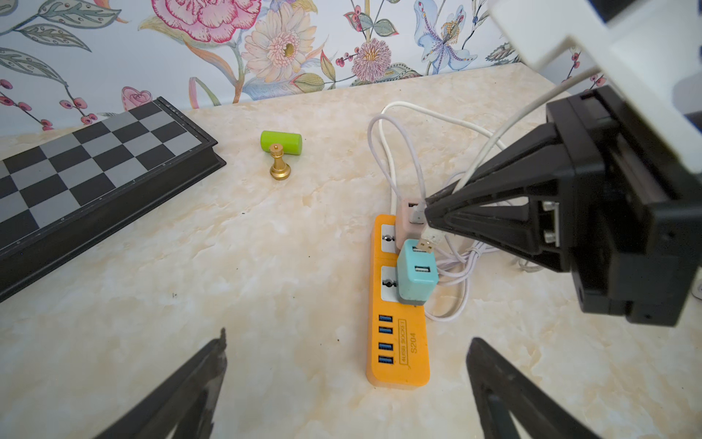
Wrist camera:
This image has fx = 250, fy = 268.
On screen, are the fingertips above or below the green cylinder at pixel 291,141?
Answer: below
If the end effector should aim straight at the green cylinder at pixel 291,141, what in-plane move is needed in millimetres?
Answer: left: 84 millimeters / up: 13 millimeters
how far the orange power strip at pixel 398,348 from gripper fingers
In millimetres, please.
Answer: 132 millimeters
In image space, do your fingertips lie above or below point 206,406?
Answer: above
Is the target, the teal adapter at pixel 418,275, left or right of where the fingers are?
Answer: right
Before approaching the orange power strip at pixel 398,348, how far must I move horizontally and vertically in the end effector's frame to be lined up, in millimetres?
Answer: right: 43 millimeters / down: 100 millimeters
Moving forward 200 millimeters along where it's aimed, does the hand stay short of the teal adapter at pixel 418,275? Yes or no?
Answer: no
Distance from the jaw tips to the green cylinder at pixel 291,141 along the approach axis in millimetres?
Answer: 311 millimeters
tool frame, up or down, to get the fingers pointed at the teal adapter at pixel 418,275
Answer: down
